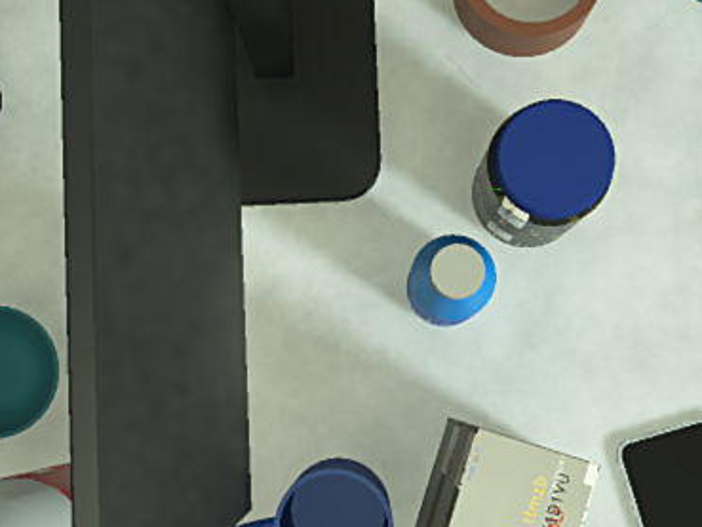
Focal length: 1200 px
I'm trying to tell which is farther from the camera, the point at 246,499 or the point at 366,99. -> point at 366,99
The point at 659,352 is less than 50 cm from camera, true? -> No.
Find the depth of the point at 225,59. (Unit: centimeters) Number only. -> 62.0
